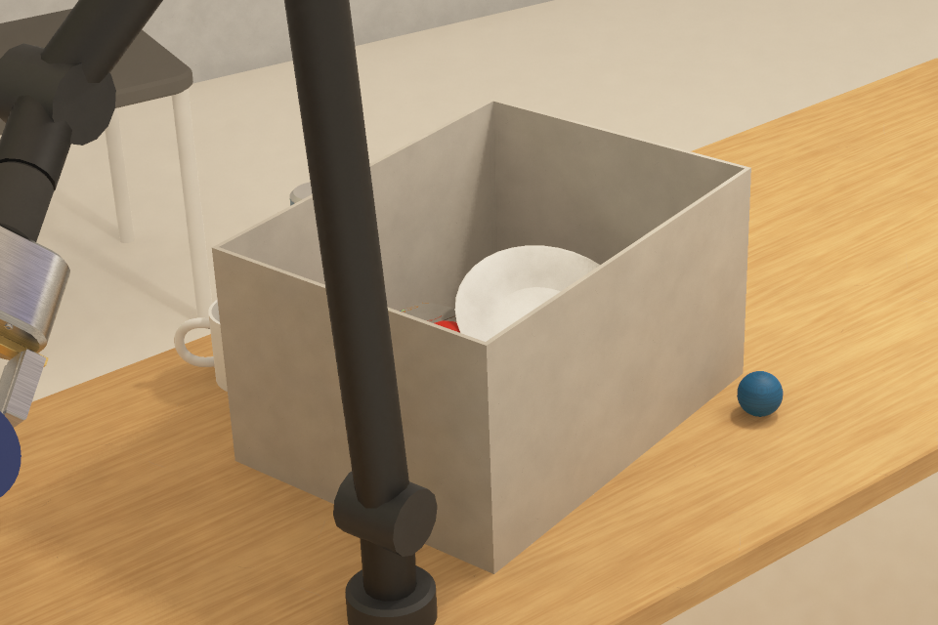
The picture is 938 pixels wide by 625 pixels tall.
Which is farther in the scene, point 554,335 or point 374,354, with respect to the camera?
point 554,335

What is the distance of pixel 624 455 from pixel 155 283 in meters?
1.86

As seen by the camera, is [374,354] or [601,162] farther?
[601,162]

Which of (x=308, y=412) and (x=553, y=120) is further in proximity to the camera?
(x=553, y=120)

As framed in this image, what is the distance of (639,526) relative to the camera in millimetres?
1654

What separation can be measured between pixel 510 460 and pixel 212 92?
279.5 cm

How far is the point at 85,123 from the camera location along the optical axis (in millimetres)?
1244

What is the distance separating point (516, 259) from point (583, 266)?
0.218ft

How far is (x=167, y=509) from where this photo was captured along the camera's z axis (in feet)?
5.58

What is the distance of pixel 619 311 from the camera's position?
1.65 m

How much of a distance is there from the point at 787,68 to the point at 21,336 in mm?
3277

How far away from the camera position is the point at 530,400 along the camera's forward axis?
5.153ft

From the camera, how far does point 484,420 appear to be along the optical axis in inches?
60.34

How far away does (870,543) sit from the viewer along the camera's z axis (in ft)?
8.80

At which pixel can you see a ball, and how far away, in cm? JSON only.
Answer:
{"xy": [759, 394], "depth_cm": 177.7}

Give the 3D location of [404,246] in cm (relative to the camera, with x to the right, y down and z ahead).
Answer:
(-6.3, -6.4, 187.7)

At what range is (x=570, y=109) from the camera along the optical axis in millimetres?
4079

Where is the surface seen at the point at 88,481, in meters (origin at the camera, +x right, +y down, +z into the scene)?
(-0.346, 0.154, 1.745)
